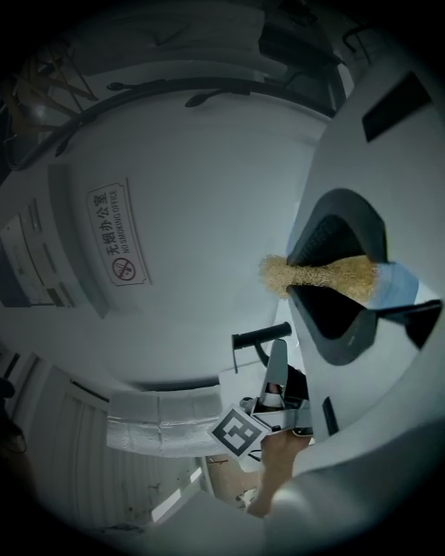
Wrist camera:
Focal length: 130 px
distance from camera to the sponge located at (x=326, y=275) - 76 millimeters
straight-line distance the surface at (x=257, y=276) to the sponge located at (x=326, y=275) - 292 millimeters
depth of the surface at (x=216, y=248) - 310 millimeters
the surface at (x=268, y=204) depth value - 274 millimeters
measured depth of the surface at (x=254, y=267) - 352 millimeters
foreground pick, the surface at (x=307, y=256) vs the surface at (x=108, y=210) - The surface at (x=307, y=256)
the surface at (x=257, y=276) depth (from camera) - 367 millimeters
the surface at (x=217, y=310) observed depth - 405 millimeters
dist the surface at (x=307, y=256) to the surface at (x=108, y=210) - 365 millimeters
